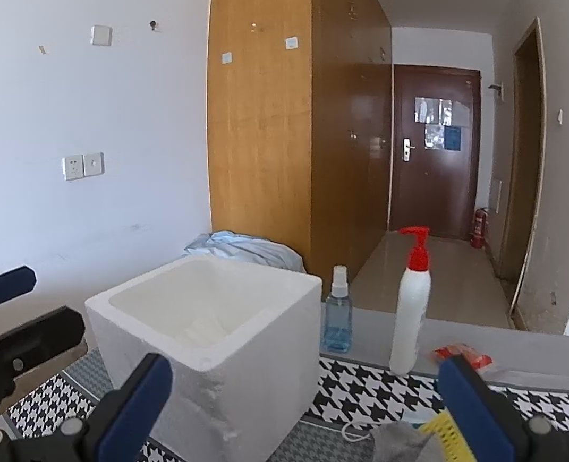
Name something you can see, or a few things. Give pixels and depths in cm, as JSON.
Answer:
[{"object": "yellow brush", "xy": [448, 438], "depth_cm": 23.8}, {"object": "white pump bottle", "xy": [410, 311], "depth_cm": 36.7}, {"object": "red packet", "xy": [481, 361], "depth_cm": 36.1}, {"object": "blue spray bottle", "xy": [339, 316], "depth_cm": 44.8}]

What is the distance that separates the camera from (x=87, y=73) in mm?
968

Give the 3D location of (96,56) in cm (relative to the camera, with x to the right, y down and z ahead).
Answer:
(-73.6, -69.8, 98.5)

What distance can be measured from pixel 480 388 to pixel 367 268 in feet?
9.038

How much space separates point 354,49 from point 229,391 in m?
2.250

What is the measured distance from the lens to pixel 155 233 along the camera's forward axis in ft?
4.696

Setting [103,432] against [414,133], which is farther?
[414,133]

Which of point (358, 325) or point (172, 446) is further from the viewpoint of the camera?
point (358, 325)

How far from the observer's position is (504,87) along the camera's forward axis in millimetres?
2392

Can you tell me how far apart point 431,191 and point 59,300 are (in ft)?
12.071

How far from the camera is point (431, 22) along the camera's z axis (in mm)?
2867

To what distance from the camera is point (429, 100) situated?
328.9cm

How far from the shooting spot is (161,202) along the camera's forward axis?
1.439 metres

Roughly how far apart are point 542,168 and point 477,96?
78.51 inches

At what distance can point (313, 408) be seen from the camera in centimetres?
34.6

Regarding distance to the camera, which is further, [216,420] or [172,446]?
[172,446]

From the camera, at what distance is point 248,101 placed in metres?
1.520

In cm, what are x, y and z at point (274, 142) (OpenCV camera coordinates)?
(-5.1, -42.6, 151.9)
